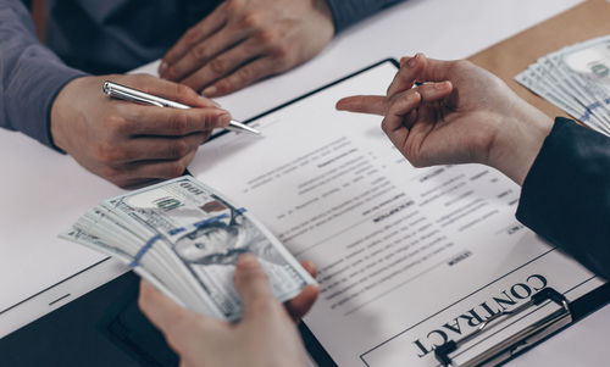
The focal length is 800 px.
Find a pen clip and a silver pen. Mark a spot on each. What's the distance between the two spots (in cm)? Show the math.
Pen clip: at (131, 98), depth ≈ 56.9 cm
Silver pen: at (160, 103), depth ≈ 57.4 cm
Difference across the image ≈ 2.0 cm
Depth difference = 57.4 - 56.9 = 0.5 cm
Total distance = sqrt(difference across the image^2 + depth difference^2) = sqrt(2.0^2 + 0.5^2) = 2.1 cm
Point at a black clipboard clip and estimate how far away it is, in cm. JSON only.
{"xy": [514, 340], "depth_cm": 47.3}
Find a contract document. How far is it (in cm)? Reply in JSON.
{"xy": [387, 229], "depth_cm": 53.4}
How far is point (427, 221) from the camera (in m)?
0.536
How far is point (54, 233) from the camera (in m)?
0.567
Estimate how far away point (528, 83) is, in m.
0.608
